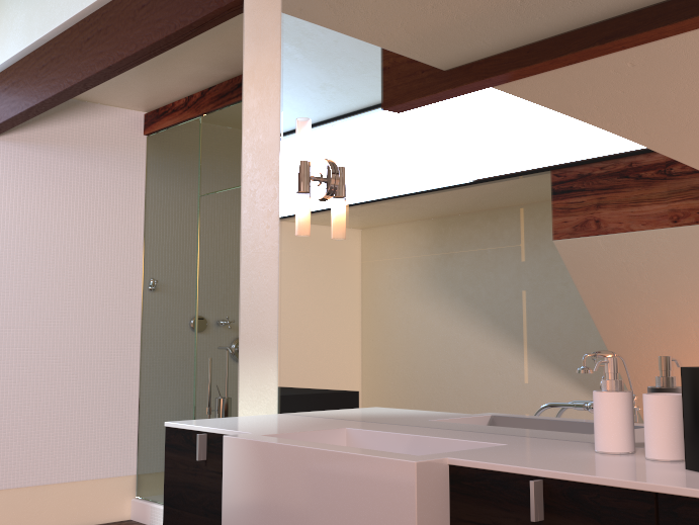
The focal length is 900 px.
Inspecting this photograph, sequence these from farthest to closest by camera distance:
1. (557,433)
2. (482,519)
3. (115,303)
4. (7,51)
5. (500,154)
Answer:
(115,303) > (7,51) > (500,154) > (557,433) > (482,519)

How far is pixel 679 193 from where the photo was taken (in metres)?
1.66

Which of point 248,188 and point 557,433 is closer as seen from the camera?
point 557,433

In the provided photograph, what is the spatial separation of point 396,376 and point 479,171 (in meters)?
0.56

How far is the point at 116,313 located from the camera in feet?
18.1

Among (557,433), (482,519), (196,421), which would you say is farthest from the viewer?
(196,421)

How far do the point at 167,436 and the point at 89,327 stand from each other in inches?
127

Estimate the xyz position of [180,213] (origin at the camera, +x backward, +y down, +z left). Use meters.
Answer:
(-5.33, -0.29, 0.99)

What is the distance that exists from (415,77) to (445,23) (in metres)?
0.15

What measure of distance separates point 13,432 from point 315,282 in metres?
3.26

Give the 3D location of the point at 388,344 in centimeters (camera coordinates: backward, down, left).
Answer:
(-227, 21, -10)

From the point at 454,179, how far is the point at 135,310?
3.85 m

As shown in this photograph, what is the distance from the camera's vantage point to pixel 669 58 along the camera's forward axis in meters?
1.70

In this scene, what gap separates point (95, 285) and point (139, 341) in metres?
0.44

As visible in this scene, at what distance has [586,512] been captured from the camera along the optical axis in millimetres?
1363

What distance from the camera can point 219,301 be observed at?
4.93m

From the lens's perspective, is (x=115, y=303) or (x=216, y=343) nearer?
(x=216, y=343)

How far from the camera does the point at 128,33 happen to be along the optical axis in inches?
144

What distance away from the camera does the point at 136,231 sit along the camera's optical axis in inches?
222

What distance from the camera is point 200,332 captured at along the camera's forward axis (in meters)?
5.06

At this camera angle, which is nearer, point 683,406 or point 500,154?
point 683,406

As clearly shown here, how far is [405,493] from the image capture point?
61.3 inches

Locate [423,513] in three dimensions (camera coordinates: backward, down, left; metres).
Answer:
(-1.54, 0.43, -0.13)
